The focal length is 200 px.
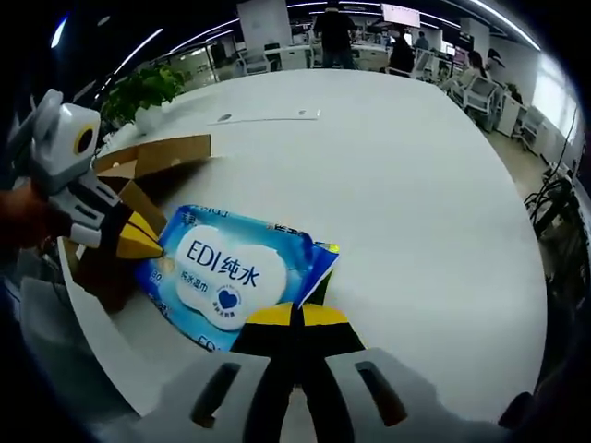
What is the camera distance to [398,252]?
0.559 feet

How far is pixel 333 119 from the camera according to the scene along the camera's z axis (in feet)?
1.136

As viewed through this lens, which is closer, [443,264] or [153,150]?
[443,264]

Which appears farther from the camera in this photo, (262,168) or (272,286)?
(262,168)

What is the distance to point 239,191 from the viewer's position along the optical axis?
0.252 m

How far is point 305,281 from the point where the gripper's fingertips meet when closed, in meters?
0.015

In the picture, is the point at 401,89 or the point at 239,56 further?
the point at 239,56

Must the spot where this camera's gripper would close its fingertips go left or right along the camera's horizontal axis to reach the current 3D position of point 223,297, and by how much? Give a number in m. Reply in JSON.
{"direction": "left", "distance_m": 0.066}

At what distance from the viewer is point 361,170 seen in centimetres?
24.6

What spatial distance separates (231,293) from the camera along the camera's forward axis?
0.129 m

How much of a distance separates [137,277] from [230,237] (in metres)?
0.109

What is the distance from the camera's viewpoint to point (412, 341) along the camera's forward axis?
0.387 feet

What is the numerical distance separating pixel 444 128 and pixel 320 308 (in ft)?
1.491

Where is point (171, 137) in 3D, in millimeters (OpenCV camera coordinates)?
(-374, -244, 458)

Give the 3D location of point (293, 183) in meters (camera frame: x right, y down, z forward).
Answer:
(-0.004, -0.045, 0.246)

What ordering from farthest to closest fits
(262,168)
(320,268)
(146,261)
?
1. (262,168)
2. (146,261)
3. (320,268)

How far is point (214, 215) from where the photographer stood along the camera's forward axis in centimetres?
16.9

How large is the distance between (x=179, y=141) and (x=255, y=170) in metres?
0.123

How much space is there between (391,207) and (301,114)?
11.32 inches

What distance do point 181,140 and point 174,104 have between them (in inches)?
38.28

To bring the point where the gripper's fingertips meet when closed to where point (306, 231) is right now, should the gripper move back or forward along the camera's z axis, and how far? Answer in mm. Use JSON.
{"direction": "forward", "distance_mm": 73}

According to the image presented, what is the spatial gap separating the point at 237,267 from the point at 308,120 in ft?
1.070

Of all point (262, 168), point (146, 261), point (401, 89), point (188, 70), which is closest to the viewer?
point (146, 261)

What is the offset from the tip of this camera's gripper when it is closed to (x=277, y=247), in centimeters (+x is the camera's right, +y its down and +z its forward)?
(-2.5, -3.4, 1.4)

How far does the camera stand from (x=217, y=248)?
0.492ft

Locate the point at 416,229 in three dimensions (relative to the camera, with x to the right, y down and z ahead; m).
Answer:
(0.129, 0.012, 0.182)

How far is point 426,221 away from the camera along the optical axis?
185 millimetres
